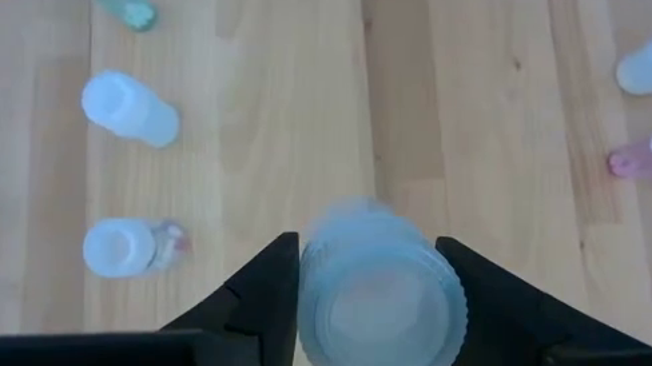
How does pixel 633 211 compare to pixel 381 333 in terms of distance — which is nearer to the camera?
pixel 381 333

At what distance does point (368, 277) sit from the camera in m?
0.080

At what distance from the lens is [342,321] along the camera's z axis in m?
0.081

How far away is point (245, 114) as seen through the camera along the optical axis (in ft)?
0.977

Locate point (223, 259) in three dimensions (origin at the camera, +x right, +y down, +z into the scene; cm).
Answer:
(-6.7, 5.1, 28.6)

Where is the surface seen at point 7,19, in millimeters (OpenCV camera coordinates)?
(-271, -139, 370)

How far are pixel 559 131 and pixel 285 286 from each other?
31.5 centimetres

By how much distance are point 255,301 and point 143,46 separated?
0.958 ft

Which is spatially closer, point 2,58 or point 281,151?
point 281,151

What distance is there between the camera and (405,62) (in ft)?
1.117

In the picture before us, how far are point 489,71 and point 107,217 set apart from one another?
0.300 metres

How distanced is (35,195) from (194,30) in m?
0.187

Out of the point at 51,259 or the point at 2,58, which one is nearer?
the point at 51,259

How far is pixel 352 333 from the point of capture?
0.081m

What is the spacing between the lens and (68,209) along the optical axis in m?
0.344

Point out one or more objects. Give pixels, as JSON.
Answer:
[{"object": "grey-clear medicine bottle", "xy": [381, 319]}]

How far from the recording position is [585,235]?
313 millimetres

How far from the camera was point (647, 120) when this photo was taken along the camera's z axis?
32.2 centimetres
